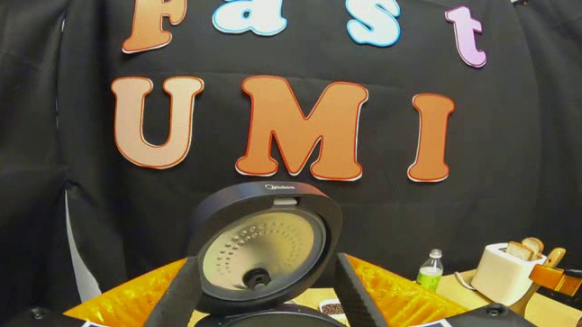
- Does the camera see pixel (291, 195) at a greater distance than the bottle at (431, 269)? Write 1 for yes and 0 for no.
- 0
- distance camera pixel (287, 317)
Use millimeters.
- 402 mm.
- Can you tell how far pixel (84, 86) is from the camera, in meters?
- 0.757 m.
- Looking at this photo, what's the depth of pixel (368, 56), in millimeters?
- 799 mm.
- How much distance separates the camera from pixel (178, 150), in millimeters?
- 795 mm.
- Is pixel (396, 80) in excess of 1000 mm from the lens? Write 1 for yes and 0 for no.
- 0
